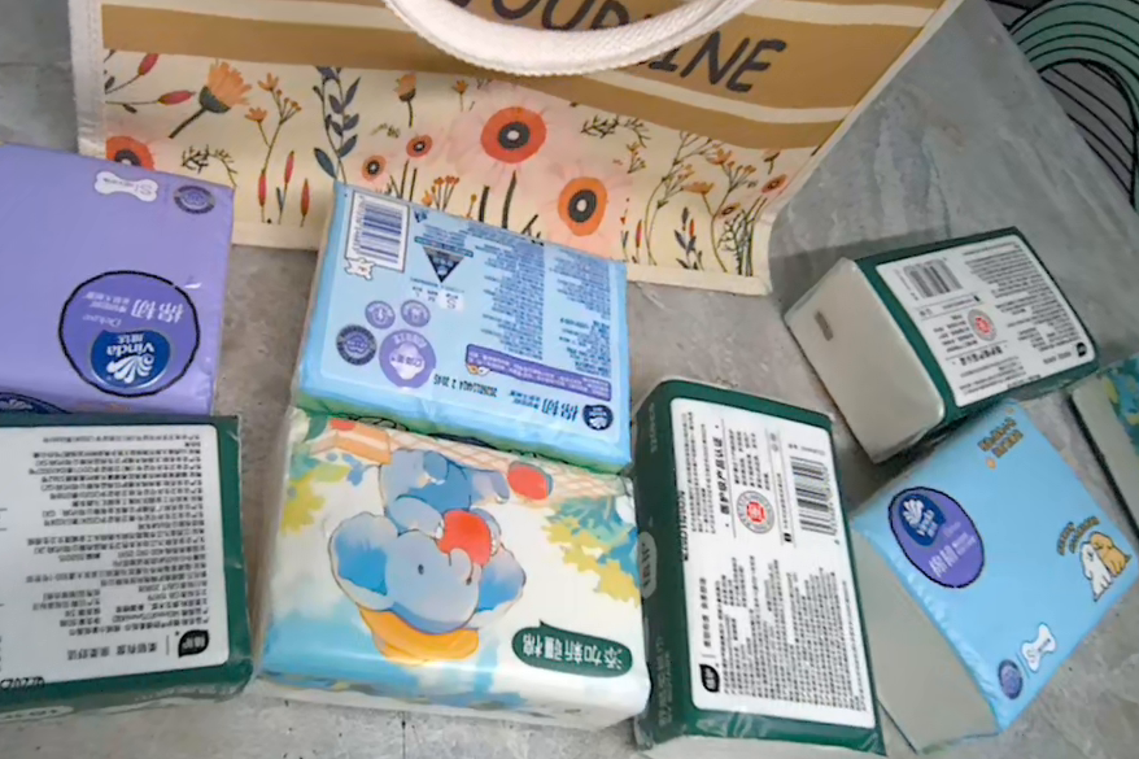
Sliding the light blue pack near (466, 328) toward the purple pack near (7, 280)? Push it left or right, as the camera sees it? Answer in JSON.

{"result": "left"}

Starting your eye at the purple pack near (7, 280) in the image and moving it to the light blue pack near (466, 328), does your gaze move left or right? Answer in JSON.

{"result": "right"}

